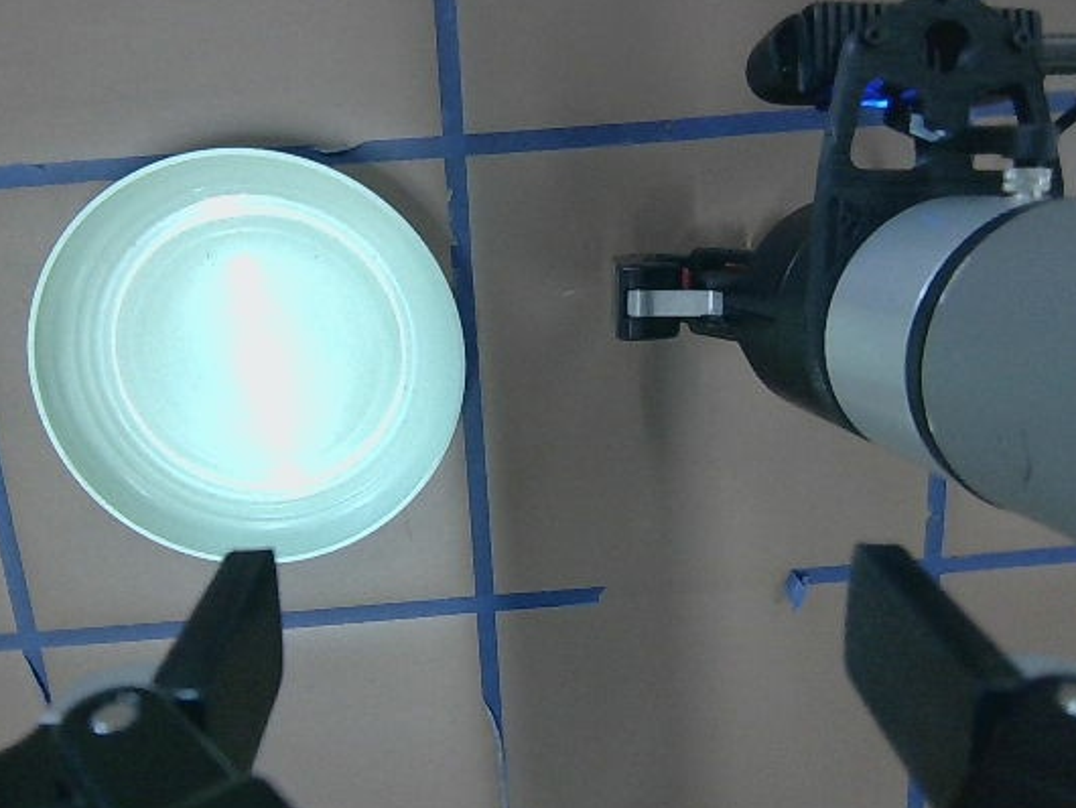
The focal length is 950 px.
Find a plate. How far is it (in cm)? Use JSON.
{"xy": [244, 338], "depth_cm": 44.8}
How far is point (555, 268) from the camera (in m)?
0.453
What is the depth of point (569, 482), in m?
0.482
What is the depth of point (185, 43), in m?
0.418
